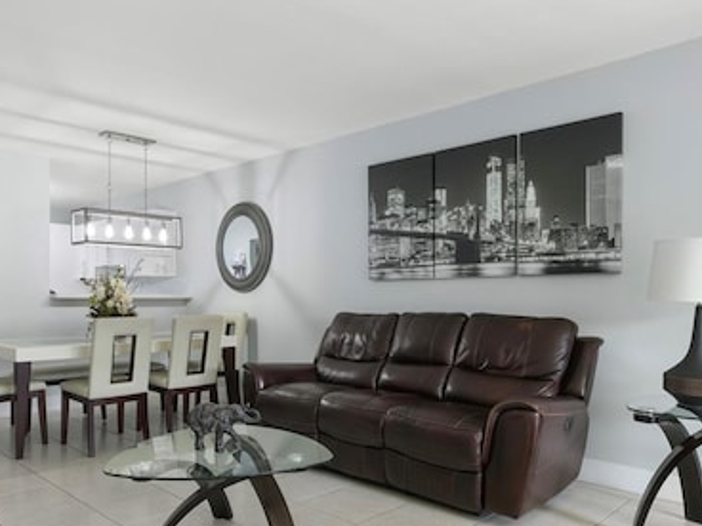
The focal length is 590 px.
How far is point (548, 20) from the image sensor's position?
306 cm

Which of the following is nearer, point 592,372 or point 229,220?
point 592,372

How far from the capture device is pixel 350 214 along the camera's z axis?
5004 millimetres

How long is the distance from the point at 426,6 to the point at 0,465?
372 centimetres

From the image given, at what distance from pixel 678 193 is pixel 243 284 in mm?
3944

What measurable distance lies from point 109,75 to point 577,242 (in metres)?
3.00

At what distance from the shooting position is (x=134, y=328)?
421 centimetres

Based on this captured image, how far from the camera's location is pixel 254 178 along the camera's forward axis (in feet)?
19.5

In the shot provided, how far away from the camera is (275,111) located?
4435 mm

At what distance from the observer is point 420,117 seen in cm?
456

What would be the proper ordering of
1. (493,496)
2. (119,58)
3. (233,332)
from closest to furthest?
(493,496) < (119,58) < (233,332)

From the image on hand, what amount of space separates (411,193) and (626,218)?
5.08 feet

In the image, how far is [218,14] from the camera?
115 inches

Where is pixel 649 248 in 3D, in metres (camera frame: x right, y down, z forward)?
(1.66, -0.07, 3.39)

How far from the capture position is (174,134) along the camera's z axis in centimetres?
497

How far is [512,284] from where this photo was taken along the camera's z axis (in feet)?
12.9

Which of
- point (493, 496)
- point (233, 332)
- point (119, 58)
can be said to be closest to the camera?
point (493, 496)

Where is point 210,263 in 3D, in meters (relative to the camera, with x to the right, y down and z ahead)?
(-1.54, 0.02, 6.41)

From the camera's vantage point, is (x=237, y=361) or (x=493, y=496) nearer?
(x=493, y=496)

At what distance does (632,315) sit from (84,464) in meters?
3.54

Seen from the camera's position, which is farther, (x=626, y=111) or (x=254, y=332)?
(x=254, y=332)

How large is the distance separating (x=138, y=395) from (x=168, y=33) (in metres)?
2.59

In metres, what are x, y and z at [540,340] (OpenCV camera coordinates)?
(1.09, 0.45, 3.44)
